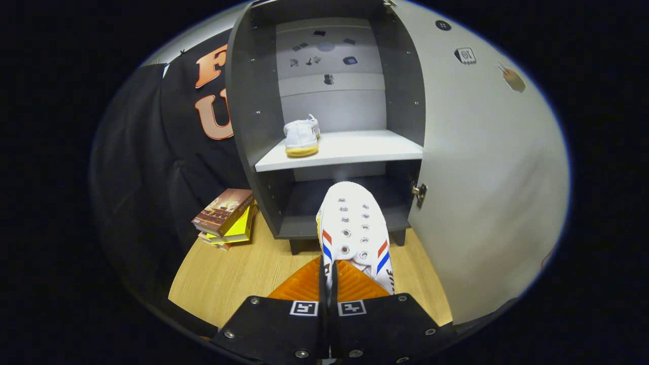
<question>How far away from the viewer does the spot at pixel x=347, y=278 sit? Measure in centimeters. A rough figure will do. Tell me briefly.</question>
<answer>10 centimeters or so.</answer>
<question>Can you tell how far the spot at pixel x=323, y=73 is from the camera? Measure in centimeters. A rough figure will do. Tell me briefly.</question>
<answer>It's about 39 centimeters away.</answer>
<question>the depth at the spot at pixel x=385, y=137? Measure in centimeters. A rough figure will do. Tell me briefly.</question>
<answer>The spot at pixel x=385, y=137 sits about 40 centimeters away.</answer>
